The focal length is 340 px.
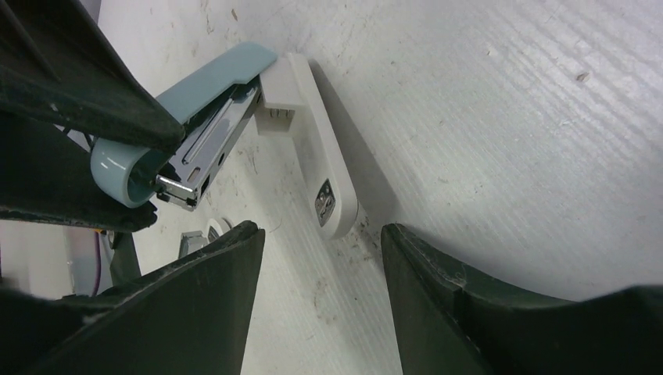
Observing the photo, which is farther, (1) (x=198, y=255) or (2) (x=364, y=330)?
(2) (x=364, y=330)

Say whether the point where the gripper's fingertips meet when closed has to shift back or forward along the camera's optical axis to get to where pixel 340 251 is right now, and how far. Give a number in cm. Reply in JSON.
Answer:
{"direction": "forward", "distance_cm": 2.8}

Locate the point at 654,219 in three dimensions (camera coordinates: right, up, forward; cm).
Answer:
(8.8, -0.9, 9.1)

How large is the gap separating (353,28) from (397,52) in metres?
0.032

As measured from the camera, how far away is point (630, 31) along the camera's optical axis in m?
0.093

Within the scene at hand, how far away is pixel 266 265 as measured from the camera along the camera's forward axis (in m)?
0.227

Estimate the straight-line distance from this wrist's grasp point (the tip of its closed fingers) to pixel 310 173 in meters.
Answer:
0.026

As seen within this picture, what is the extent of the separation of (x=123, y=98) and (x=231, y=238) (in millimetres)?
57

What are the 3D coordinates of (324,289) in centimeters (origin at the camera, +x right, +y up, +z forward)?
(-0.3, -5.7, 18.7)

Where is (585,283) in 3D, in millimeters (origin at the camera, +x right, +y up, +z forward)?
(79, -30, 103)

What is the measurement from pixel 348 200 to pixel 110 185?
8.4cm

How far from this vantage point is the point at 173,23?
33.0 centimetres

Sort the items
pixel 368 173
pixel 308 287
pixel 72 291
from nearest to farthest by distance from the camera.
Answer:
pixel 368 173, pixel 308 287, pixel 72 291

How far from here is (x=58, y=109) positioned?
0.093 meters

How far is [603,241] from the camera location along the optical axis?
0.099 metres

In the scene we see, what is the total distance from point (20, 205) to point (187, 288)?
7.6 centimetres

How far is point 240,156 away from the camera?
24.6 centimetres

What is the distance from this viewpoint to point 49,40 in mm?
110

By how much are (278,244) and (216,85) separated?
10.9 centimetres

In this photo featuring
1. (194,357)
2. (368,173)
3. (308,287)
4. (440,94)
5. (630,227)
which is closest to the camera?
(194,357)

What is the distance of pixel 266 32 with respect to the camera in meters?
0.217

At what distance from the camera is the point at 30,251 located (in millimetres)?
936

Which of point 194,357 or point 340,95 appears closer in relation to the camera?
point 194,357

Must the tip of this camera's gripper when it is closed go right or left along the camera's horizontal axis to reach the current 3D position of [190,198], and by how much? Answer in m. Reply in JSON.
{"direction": "left", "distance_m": 0.047}

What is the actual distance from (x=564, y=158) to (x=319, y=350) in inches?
6.12

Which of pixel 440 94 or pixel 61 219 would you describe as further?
pixel 440 94

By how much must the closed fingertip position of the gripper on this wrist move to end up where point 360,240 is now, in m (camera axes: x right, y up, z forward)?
(0.019, -0.008, 0.017)
